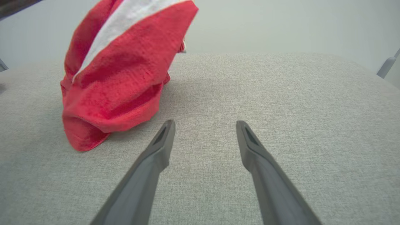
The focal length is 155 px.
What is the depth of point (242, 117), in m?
0.21
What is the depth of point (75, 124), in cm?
16.8
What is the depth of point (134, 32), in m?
0.14
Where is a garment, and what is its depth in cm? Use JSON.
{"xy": [125, 72], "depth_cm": 15.8}
